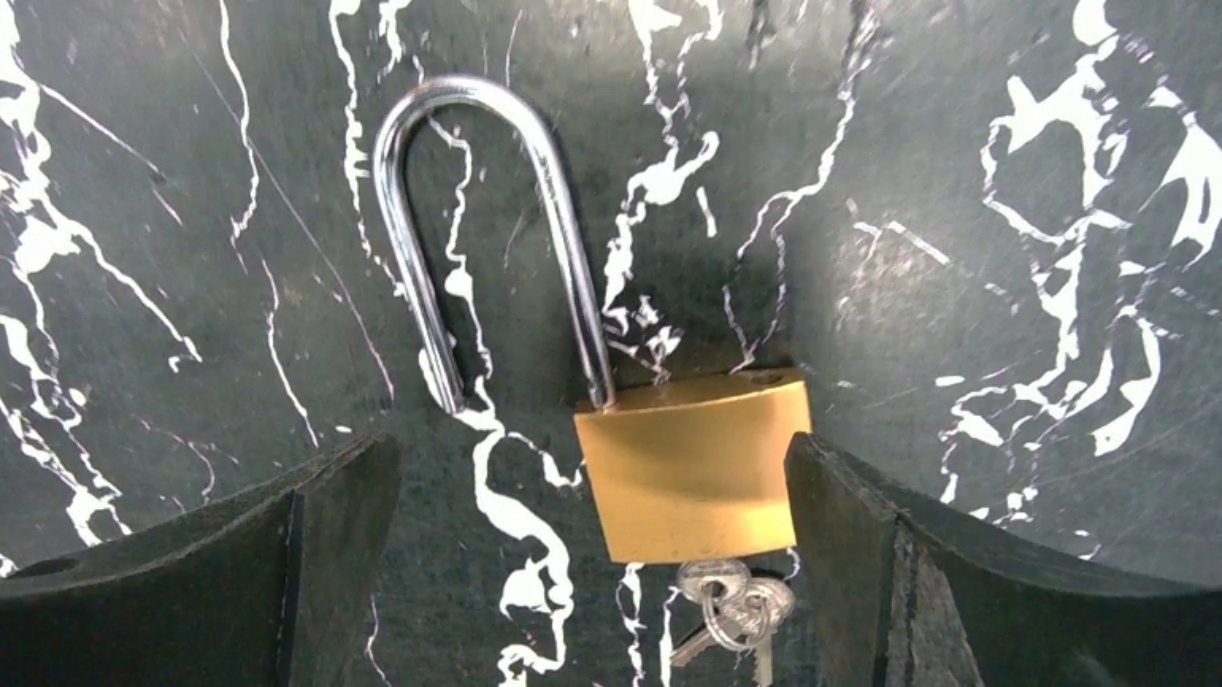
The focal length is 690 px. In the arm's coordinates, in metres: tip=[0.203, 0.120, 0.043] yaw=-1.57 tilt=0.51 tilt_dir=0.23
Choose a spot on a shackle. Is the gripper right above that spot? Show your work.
Shackle: at (454, 89)
Going straight down, the gripper lands at: (603, 407)
Gap right in the image ≈ -0.034 m
Gap up in the image ≈ 0.073 m
Image right, in the arm's axes = (cos(yaw), sin(yaw)) = (cos(-1.57), sin(-1.57)) = (0.001, -1.000)
Image up, in the arm's axes = (-sin(yaw), cos(yaw)) = (1.000, 0.001)
Move = gap right × image right + gap up × image up = -0.034 × (0.001, -1.000) + 0.073 × (1.000, 0.001) = (0.073, 0.034) m
Target = tip + move = (0.203, 0.120) + (0.073, 0.034) = (0.276, 0.154) m
Length of the move = √(0.073² + 0.034²) = 0.081 m
Lined up (within 0.02 m)? 0.081 ≥ 0.02, so no
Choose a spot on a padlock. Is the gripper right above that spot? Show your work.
Padlock: at (683, 443)
Going straight down, the gripper lands at: (603, 407)
Gap right in the image ≈ 0.020 m
Gap up in the image ≈ -0.007 m
Image right, in the arm's axes = (cos(yaw), sin(yaw)) = (cos(-1.57), sin(-1.57)) = (0.001, -1.000)
Image up, in the arm's axes = (-sin(yaw), cos(yaw)) = (1.000, 0.001)
Move = gap right × image right + gap up × image up = 0.020 × (0.001, -1.000) + (-0.007) × (1.000, 0.001) = (-0.007, -0.020) m
Target = tip + move = (0.203, 0.120) + (-0.007, -0.020) = (0.196, 0.100) m
Length of the move = √((-0.007)² + (-0.020)²) = 0.021 m
Lined up (within 0.02 m)? 0.021 ≥ 0.02, so no
